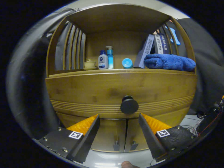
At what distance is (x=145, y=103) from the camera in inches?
7.09

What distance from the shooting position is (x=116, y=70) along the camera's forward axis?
0.177 m

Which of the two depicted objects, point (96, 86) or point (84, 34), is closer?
point (96, 86)

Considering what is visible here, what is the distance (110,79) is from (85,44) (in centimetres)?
50.7

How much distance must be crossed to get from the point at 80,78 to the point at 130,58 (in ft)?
1.399

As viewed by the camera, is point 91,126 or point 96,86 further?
point 96,86

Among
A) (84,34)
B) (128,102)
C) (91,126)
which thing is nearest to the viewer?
(91,126)

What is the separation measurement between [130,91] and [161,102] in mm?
100

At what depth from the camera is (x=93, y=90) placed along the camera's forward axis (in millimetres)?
184

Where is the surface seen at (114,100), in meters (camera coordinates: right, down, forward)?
(0.004, 0.045, 0.185)

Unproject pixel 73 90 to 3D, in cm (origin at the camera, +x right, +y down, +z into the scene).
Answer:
(-10.4, 1.7, 18.7)

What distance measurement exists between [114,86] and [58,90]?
0.564 ft

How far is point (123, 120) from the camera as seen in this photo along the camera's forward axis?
0.606 feet

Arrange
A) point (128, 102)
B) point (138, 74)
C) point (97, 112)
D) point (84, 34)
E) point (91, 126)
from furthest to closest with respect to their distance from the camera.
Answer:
point (84, 34) > point (97, 112) > point (138, 74) > point (128, 102) > point (91, 126)

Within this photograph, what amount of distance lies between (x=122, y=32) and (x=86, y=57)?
353mm

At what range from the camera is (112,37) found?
47.9cm

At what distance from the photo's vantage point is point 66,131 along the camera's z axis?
64mm

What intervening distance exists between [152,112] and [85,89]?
0.192 metres

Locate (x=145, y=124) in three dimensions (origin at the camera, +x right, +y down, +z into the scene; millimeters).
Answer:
(50, 72, 95)

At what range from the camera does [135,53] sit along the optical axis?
1.615ft

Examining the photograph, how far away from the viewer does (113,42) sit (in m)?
0.488

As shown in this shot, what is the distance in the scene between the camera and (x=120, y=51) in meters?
0.499

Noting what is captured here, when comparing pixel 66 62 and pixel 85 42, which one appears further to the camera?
pixel 85 42
